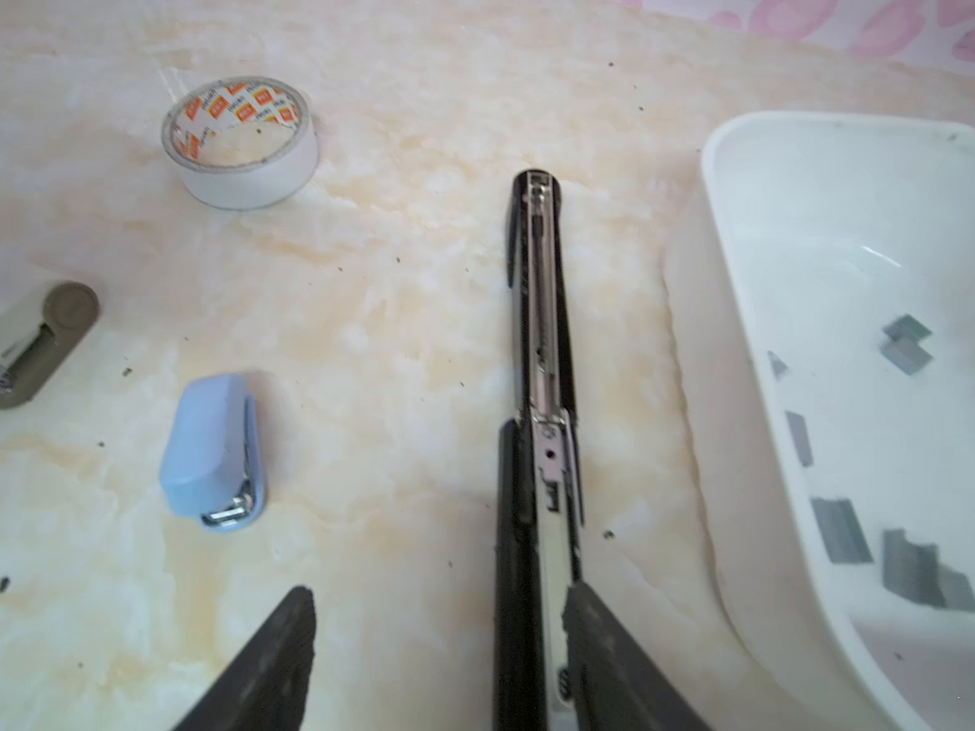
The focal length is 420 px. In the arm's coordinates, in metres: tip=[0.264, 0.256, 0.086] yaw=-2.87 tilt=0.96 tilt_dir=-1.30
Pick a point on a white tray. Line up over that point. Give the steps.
White tray: at (852, 222)
Spot straight below the gripper: (433, 608)
Error right in the picture ≈ 0.232 m
Error up in the picture ≈ 0.172 m
Picture right, in the arm's axes = (cos(yaw), sin(yaw)) = (cos(-2.87), sin(-2.87)) = (-0.963, -0.268)
Picture up, in the arm's axes = (-sin(yaw), cos(yaw)) = (0.268, -0.963)
Move = error right * picture right + error up * picture up = 0.232 * (-0.963, -0.268) + 0.172 * (0.268, -0.963) = (-0.177, -0.228) m
Goal = tip + move = (0.264, 0.256) + (-0.177, -0.228) = (0.087, 0.028) m
Distance to move = sqrt((-0.177)^2 + (-0.228)^2) = 0.289 m
Lined up before moving (within 0.02 m)? 0.289 >= 0.02, so no
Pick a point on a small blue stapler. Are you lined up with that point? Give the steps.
Small blue stapler: at (211, 471)
Spot straight below the gripper: (433, 608)
Error right in the picture ≈ -0.080 m
Error up in the picture ≈ 0.042 m
Picture right, in the arm's axes = (cos(yaw), sin(yaw)) = (cos(-2.87), sin(-2.87)) = (-0.963, -0.268)
Picture up, in the arm's axes = (-sin(yaw), cos(yaw)) = (0.268, -0.963)
Move = error right * picture right + error up * picture up = -0.080 * (-0.963, -0.268) + 0.042 * (0.268, -0.963) = (0.088, -0.019) m
Goal = tip + move = (0.264, 0.256) + (0.088, -0.019) = (0.352, 0.237) m
Distance to move = sqrt(0.088^2 + (-0.019)^2) = 0.090 m
Lined up (within 0.02 m)? 0.090 >= 0.02, so no
